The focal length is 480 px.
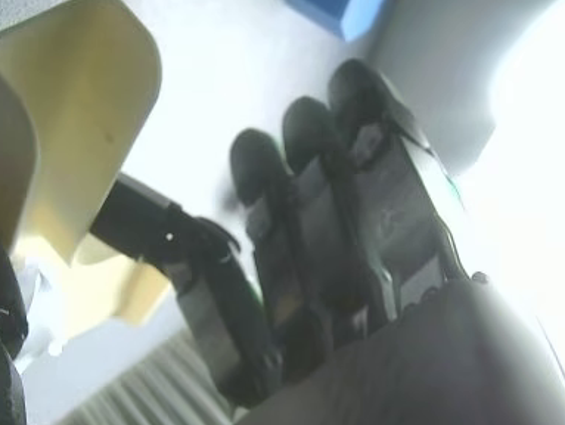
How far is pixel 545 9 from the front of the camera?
27.9 centimetres

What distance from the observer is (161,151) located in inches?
9.08

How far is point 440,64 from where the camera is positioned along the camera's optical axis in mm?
334

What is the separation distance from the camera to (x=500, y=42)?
302 millimetres

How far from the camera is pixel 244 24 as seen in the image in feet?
0.745

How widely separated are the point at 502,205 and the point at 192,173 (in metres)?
0.222

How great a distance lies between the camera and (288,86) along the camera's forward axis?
29.0cm

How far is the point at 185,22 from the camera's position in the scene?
198 millimetres

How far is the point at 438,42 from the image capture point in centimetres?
32.9

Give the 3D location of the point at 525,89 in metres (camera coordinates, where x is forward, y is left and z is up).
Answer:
(0.304, -0.146, 0.073)

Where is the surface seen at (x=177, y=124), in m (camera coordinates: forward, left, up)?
(0.230, 0.047, 0.039)

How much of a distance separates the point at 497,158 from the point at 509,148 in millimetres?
11

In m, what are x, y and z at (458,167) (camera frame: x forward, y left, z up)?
(0.357, -0.127, 0.032)

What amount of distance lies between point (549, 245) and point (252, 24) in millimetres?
253

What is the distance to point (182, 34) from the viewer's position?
0.200 metres
